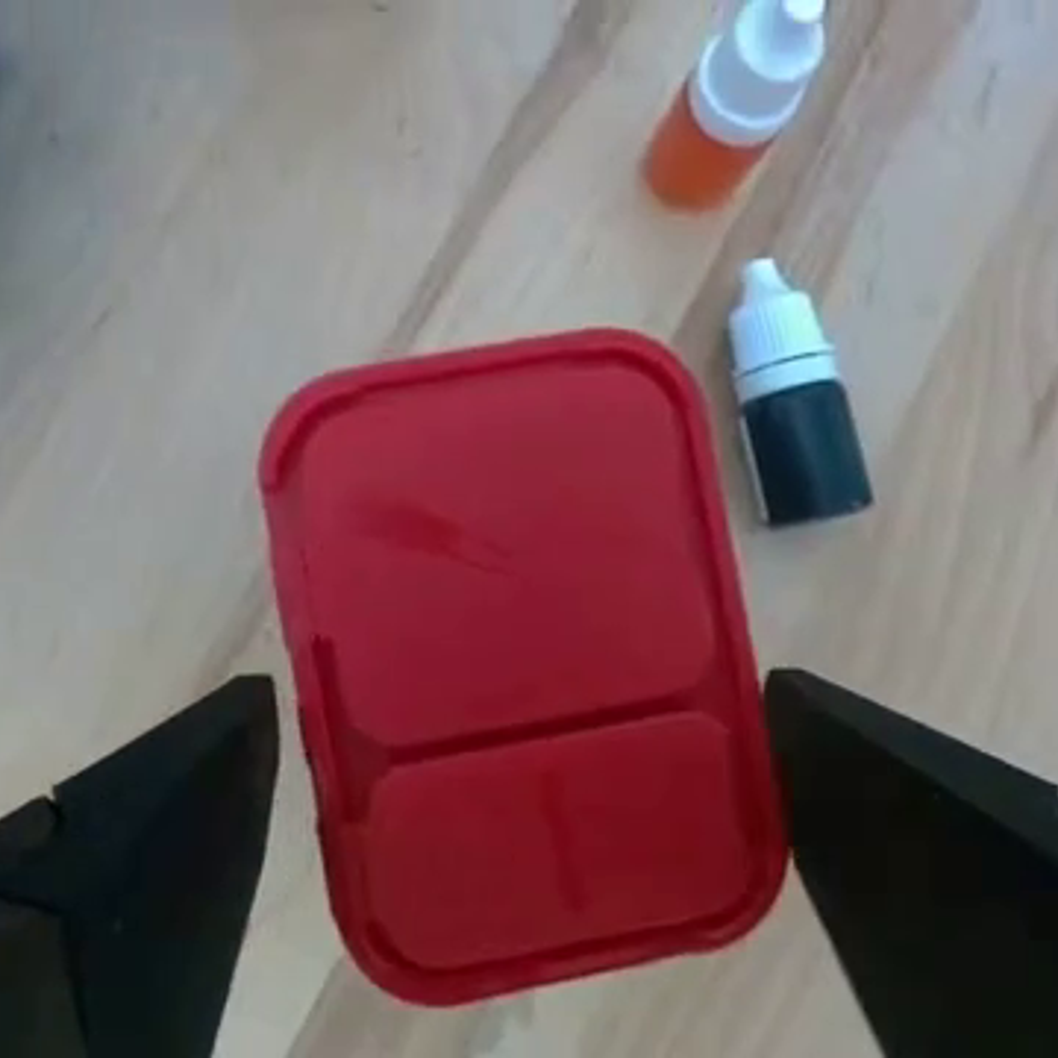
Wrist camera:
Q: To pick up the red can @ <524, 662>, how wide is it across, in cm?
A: 4.6
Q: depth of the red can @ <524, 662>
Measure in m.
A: 0.095
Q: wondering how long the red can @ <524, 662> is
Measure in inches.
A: 2.6
